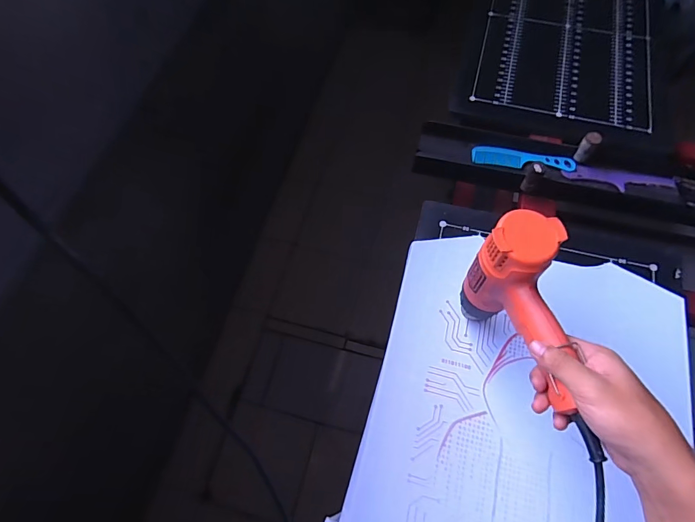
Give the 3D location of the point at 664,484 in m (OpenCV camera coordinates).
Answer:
(0.228, 0.160, 0.277)

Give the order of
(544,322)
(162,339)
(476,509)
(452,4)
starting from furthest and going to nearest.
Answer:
1. (452,4)
2. (162,339)
3. (476,509)
4. (544,322)

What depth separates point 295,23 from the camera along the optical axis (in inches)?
62.49

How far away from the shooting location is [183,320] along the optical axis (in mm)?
1292

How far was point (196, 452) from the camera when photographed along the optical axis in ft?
4.407

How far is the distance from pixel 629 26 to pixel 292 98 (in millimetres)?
1245

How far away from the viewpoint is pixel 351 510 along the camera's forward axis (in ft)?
1.616

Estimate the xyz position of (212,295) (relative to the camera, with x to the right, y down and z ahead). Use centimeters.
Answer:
(-48.3, 12.3, 140.2)

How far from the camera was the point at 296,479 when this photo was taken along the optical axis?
1361 millimetres

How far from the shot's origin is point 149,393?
1206mm

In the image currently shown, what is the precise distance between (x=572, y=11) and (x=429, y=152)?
514 millimetres

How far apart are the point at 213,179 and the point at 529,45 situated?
1.058 metres

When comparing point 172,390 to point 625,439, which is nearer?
point 625,439

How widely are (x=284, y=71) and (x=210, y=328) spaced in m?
1.083

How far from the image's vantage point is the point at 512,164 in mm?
669

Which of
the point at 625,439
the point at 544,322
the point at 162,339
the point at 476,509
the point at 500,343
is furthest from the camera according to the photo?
the point at 162,339

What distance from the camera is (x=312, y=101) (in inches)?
71.43

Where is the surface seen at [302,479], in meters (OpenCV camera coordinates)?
(-0.154, 0.756, 1.363)

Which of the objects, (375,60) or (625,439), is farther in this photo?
(375,60)

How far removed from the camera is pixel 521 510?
0.478m

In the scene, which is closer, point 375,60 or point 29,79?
point 29,79

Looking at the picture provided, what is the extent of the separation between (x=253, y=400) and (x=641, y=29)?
58.97 inches

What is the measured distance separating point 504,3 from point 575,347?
32.98 inches
